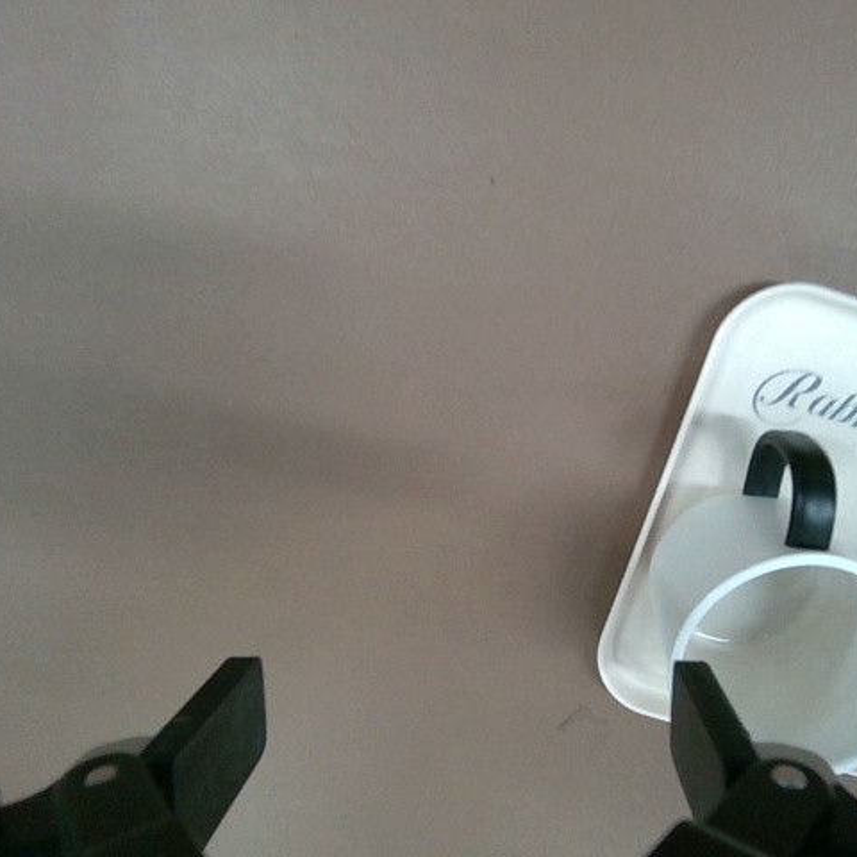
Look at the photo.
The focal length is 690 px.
**Based on the image, should the gripper go right or left to steer clear of the cup?
[A] left
[B] right**
[A]

**Vertically in the image, from the black handle to the cup: up or down?
[A] up
[B] down**
[B]

**Moving 20 cm along the pointing direction, do the gripper's fingertips undershoot the black handle?
[A] No
[B] Yes**
[A]

**Which sideways direction is away from the black handle for the gripper, left or right?
[A] right
[B] left**
[B]

